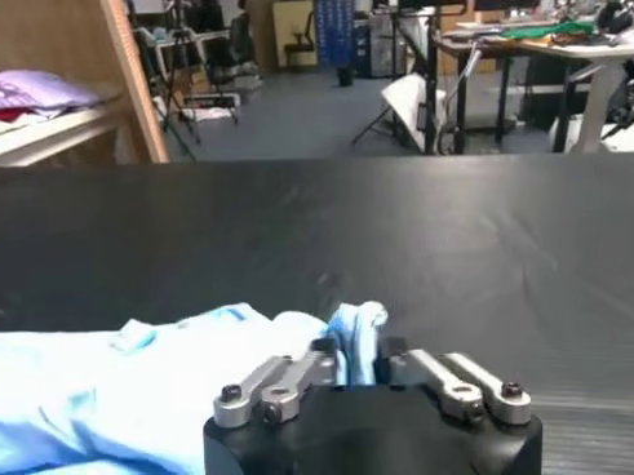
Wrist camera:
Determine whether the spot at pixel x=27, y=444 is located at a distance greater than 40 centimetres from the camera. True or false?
false
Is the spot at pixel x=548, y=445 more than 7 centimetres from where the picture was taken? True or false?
true
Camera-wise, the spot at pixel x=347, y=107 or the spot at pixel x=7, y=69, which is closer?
the spot at pixel x=7, y=69
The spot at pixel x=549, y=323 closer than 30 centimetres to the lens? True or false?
true
